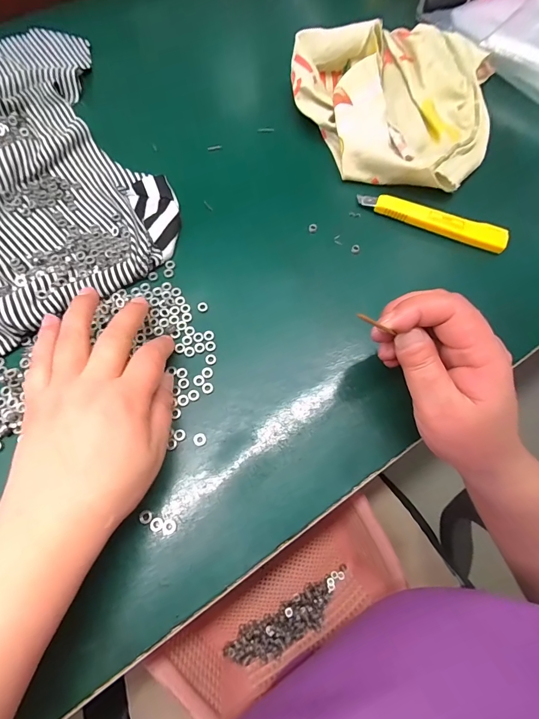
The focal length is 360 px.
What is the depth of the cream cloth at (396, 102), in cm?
34.0
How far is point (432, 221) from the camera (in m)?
0.30
